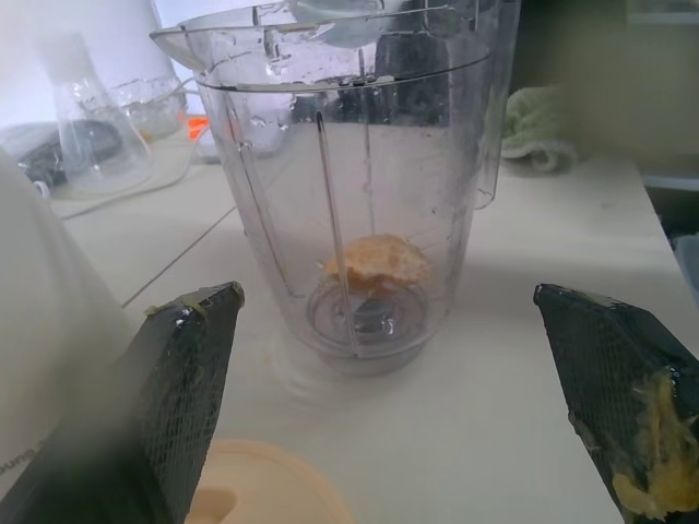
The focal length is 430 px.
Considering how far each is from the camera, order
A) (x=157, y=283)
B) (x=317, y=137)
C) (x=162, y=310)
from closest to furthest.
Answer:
(x=162, y=310)
(x=317, y=137)
(x=157, y=283)

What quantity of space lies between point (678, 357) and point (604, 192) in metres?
0.407

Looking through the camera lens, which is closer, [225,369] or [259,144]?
[225,369]

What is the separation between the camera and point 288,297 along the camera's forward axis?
8.71 inches

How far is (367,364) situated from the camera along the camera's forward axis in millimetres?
234

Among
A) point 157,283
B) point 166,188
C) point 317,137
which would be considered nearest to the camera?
point 317,137

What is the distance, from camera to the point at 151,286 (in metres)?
0.336

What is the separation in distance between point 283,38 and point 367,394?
0.175m

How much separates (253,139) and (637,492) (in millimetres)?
151

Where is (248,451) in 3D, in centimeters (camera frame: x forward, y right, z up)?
(18.3, -4.2, -8.0)

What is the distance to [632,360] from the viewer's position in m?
0.067

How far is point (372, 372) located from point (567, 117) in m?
0.369

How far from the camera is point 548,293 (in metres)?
0.092

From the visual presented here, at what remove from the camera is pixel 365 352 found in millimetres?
227

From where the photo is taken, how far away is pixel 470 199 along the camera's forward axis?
20.4 centimetres

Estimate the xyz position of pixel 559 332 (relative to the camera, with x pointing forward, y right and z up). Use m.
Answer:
(0.089, 0.044, -0.014)

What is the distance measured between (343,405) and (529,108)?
355mm

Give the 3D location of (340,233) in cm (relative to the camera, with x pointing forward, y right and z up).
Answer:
(17.8, -0.3, 1.3)

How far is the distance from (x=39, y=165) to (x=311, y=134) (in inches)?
20.55

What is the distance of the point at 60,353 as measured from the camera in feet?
0.629

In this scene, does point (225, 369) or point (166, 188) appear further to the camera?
point (166, 188)

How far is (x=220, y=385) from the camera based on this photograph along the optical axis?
3.37 inches

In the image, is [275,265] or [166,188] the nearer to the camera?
[275,265]
